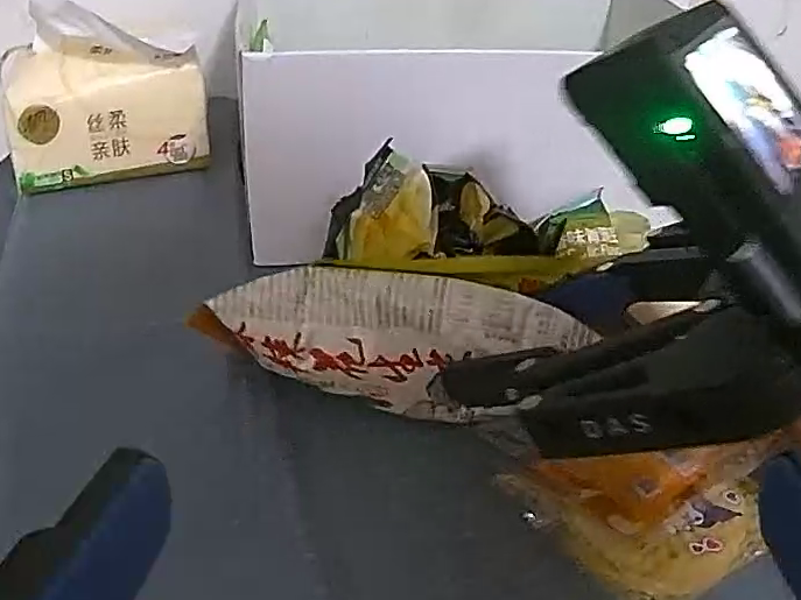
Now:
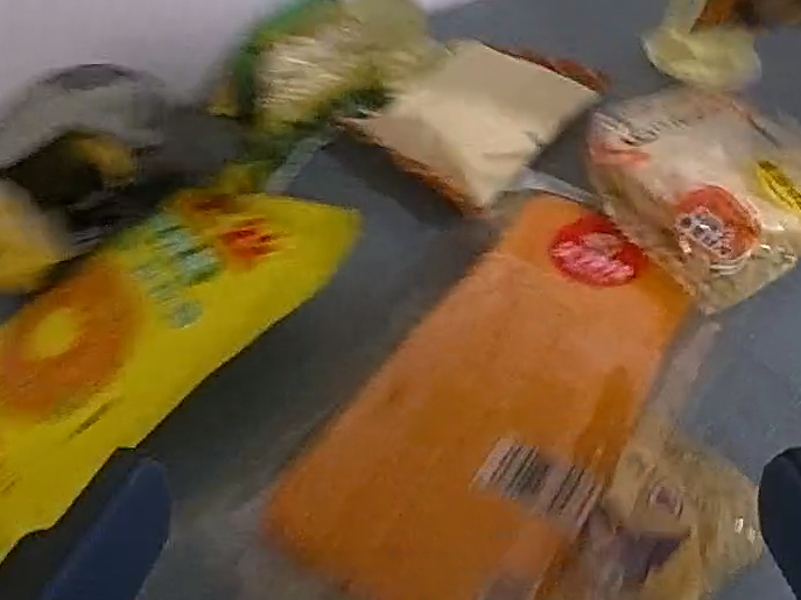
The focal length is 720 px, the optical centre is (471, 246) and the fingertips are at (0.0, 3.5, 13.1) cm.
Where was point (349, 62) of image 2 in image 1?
[605, 249]
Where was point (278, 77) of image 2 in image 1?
[570, 244]
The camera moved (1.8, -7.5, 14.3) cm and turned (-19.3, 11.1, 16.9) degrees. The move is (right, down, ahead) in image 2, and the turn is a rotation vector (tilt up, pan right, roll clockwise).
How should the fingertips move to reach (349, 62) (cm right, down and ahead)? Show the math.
In image 1: (605, 249)
Lens distortion: too large to triangulate
Depth ≈ 21.3 cm
Right of the camera ≈ -3.7 cm
Down from the camera ≈ -5.6 cm
From the fingertips = (right, down, depth) - fingertips = (-3.7, -5.6, 21.3) - (0.0, 3.5, 13.1) = (-3.7, -9.1, 8.2) cm
Is that point where the fingertips would close? no
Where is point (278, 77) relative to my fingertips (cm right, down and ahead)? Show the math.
In image 1: (570, 244)
Lens distortion: too large to triangulate
Depth ≈ 20.1 cm
Right of the camera ≈ -5.7 cm
Down from the camera ≈ -4.9 cm
From the fingertips = (right, down, depth) - fingertips = (-5.7, -4.9, 20.1) - (0.0, 3.5, 13.1) = (-5.7, -8.4, 7.0) cm
Is that point where the fingertips would close? no
